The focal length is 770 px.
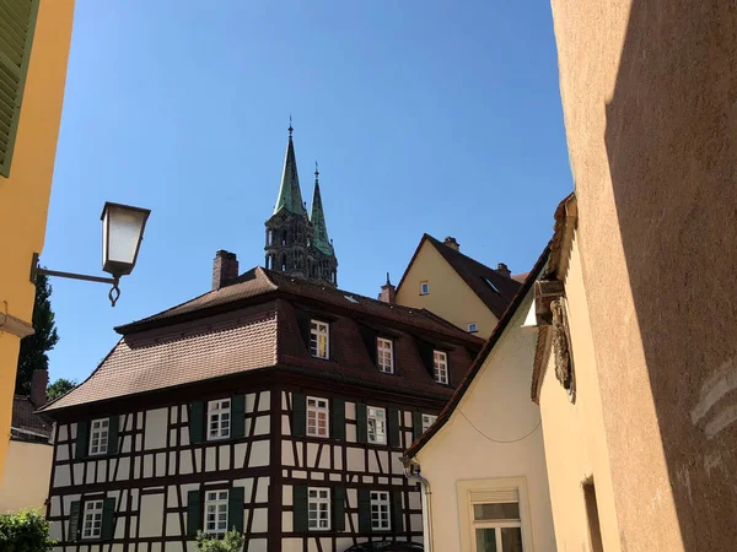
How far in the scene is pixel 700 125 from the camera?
7.54ft

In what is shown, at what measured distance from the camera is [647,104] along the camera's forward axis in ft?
9.52

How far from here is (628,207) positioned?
339 cm

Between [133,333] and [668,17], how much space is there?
24.6 meters

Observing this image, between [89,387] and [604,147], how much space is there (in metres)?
23.4

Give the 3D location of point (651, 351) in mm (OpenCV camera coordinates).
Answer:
(1169, 312, 3186)

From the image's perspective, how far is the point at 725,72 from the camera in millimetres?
2096

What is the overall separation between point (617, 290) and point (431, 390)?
2156cm

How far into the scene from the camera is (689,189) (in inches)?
97.0

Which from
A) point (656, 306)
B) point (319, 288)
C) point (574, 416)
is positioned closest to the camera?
point (656, 306)

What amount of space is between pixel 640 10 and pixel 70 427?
24.4 meters

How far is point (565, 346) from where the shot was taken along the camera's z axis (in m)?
6.45

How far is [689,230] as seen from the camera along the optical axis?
2500mm

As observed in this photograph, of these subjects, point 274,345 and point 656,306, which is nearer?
point 656,306

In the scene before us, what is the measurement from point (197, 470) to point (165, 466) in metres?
1.16

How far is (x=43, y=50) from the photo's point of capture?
5582mm

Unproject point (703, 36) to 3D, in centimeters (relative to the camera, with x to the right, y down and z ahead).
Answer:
(97, -70, 224)

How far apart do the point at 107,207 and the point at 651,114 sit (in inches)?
141

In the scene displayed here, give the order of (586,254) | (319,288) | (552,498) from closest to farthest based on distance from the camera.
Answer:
(586,254) → (552,498) → (319,288)

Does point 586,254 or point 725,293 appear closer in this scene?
point 725,293

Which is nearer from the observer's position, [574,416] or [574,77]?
[574,77]

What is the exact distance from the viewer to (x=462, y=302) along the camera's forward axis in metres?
31.3

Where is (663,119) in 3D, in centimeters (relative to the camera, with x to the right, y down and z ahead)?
(103, -55, 269)
